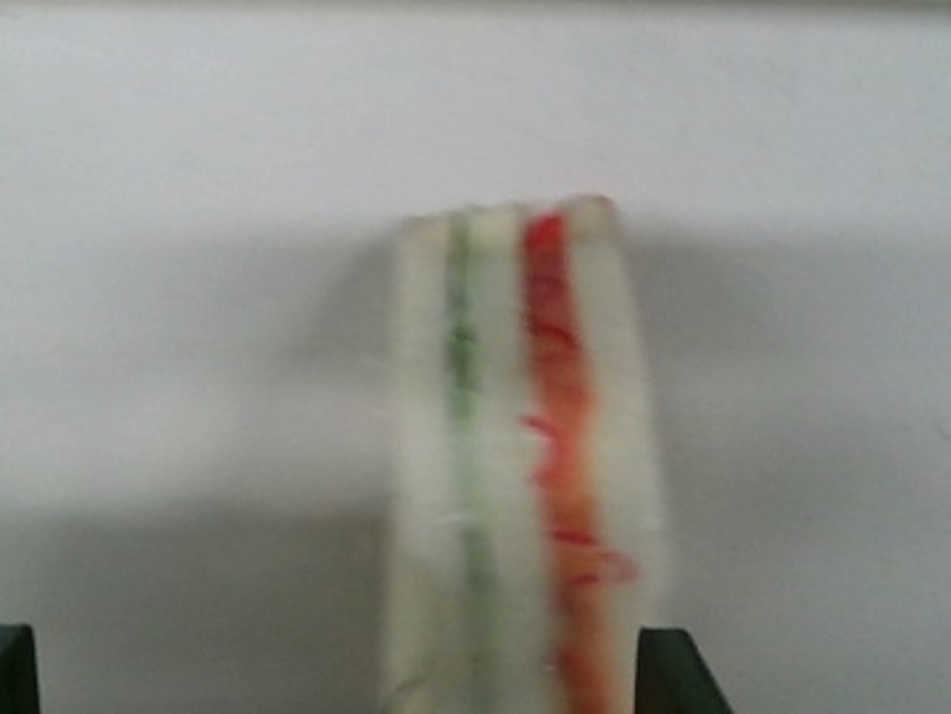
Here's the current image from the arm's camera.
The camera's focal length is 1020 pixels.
Question: I need the approach-axis distance from the fingertips to the sandwich at pixel (520, 562).
A. 1.6 inches
B. 3.3 inches
C. 0.8 inches
Answer: C.

Question: How far forward, along the gripper's axis, is the cream tray at pixel (98, 328) from the tips of the jaws?
A. 1.9 inches
B. 10.4 inches
C. 3.4 inches
D. 5.9 inches
Answer: C.

Question: From the wrist cam's point of view, where is the cream tray at pixel (98, 328) relative to the gripper's aim, horizontally and vertically?
A. left 2.5 inches, down 1.4 inches
B. left 2.5 inches, up 1.4 inches
C. right 2.5 inches, down 1.4 inches
D. right 2.5 inches, up 1.4 inches
Answer: B.

Question: Tell me whether the sandwich at pixel (520, 562) is left or right of the end effector.
A. right
B. left
Answer: A.

